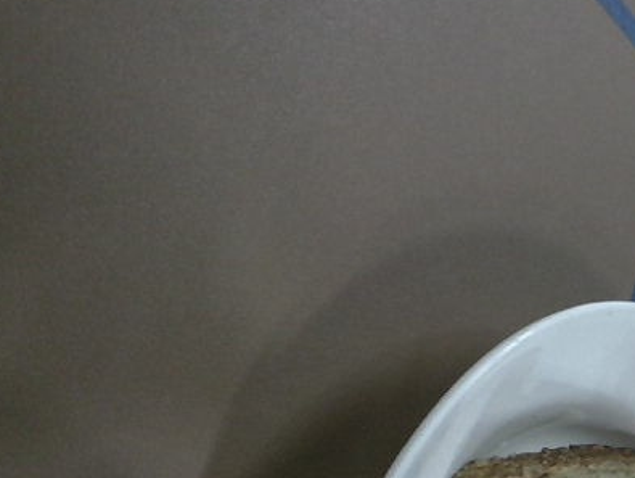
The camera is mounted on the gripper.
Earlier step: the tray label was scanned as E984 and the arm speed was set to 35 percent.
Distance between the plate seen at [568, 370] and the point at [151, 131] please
132 mm
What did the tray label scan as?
E984
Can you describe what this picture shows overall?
A plain grey-brown surface fills most of the view. Part of a white dish with something brown and crusty in it, perhaps bread, shows in the bottom right corner, and it casts a soft shadow. There is also a bit of blue along the right side.
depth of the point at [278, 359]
185 mm
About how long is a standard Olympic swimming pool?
An Olympic swimming pool is 50 metres long.
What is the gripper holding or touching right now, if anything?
No gripper fingers are in view, and nothing can be seen being held or touched.
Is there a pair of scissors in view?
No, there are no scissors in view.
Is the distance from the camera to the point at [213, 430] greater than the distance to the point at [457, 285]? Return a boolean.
false
